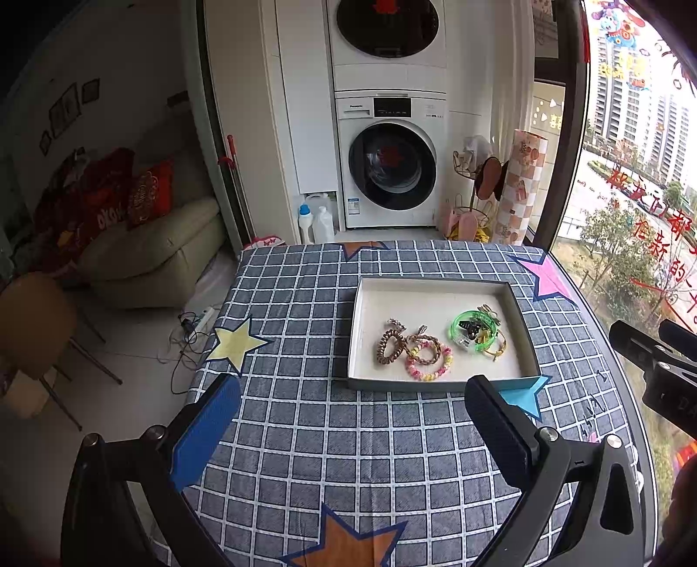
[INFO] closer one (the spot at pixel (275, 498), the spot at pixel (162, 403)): the spot at pixel (275, 498)
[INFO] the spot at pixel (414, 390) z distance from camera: 35.6 cm
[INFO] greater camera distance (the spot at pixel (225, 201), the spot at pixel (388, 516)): the spot at pixel (225, 201)
